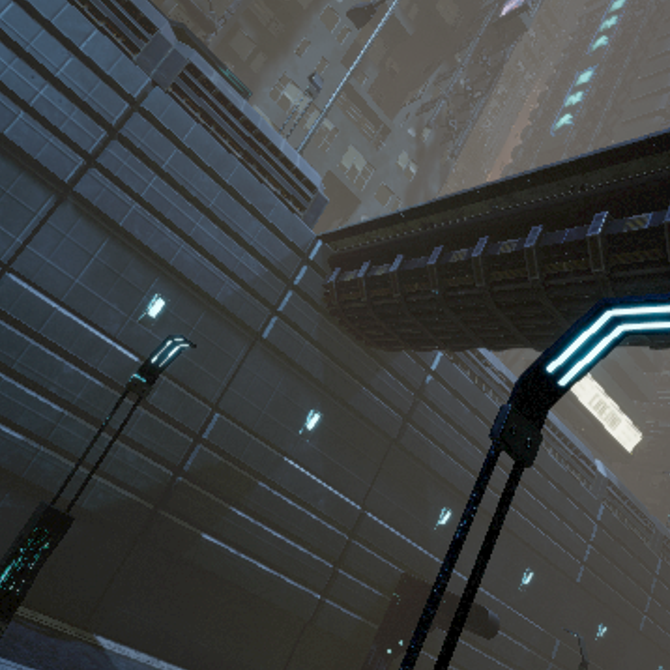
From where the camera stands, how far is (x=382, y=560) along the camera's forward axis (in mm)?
18902

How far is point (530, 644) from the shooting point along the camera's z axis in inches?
910

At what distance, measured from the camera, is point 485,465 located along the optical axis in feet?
11.9

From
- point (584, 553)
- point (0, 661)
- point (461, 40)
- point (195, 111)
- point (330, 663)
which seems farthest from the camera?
point (461, 40)

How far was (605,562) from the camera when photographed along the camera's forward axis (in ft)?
86.1

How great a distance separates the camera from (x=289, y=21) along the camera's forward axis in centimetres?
3496

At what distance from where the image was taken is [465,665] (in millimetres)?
20927

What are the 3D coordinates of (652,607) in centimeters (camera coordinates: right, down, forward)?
(1505, 1298, 2847)

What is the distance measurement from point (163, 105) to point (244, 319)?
228 inches

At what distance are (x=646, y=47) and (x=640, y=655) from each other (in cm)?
5756

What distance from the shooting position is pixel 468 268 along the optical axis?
13891 mm

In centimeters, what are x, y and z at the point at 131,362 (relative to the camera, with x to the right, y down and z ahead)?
(-496, 68, 1449)

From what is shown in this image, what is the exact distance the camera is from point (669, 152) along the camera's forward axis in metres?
10.3

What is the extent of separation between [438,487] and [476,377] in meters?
4.45

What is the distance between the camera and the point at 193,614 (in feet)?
50.5

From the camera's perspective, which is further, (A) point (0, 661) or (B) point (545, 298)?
(B) point (545, 298)

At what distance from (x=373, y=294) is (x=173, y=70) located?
7.86 meters

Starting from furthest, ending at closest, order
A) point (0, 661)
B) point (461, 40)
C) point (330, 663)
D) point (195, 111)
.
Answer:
point (461, 40)
point (330, 663)
point (195, 111)
point (0, 661)

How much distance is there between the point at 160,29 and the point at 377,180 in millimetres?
23487

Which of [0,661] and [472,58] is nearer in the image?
[0,661]

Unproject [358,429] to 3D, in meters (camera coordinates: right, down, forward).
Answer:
(0.72, 2.99, 18.76)

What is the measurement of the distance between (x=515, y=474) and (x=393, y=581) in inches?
666

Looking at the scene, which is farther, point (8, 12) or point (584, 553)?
point (584, 553)
